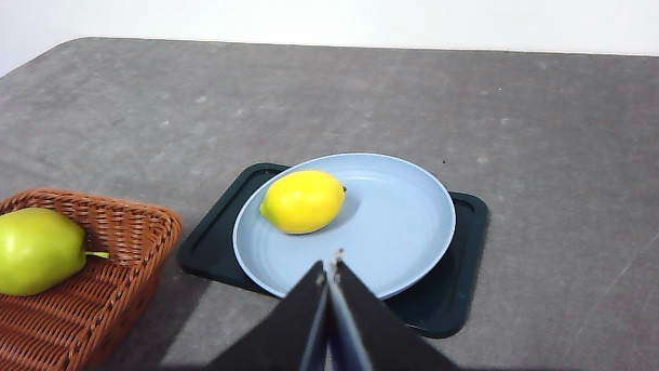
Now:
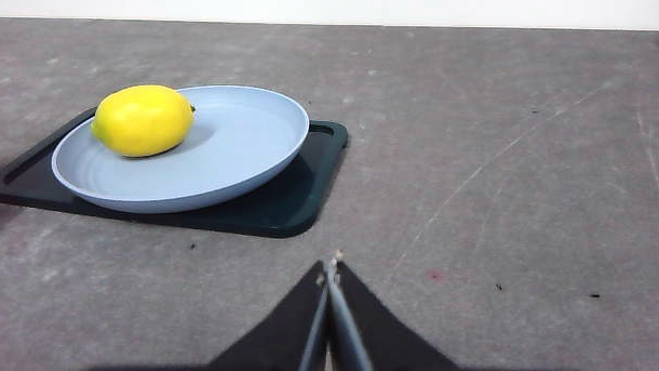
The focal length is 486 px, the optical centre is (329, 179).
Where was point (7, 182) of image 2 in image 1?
[192, 251]
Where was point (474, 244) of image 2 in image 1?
[625, 366]
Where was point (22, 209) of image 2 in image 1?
[209, 282]
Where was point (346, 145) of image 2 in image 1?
[486, 223]
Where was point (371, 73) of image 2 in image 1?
[503, 121]
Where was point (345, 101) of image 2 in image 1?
[480, 161]
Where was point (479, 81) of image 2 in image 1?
[622, 138]
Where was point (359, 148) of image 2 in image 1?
[500, 228]
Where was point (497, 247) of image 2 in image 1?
[648, 370]
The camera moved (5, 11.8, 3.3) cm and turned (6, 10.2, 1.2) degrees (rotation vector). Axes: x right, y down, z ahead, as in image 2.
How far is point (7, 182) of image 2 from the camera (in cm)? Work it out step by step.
Same point in image 1: (192, 251)
Lens distortion: small
Corrected for the turn = (192, 251) rotated by (-6, -10.2, -1.2) degrees = (90, 315)
Parallax in y = 315 - 182 = 133 px
Pixels from centre = 315 - 179 = 136 px
Depth = (focal length · move down - pixels from centre · move ahead) / parallax = (486 · 11.8 - 136 · 3.3) / 133 = (5734.8 - 448.8) / 133 = 5286 / 133 = 39.7 cm
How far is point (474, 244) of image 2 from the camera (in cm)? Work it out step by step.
Same point in image 1: (625, 366)
Lens distortion: small
Corrected for the turn = (625, 366) rotated by (-6, -10.2, -1.2) degrees = (531, 402)
Parallax in y = 402 - 244 = 158 px
Pixels from centre = 402 - 179 = 223 px
Depth = (focal length · move down - pixels from centre · move ahead) / parallax = (486 · 11.8 - 223 · 3.3) / 158 = (5734.8 - 735.9) / 158 = 4998.9 / 158 = 31.6 cm
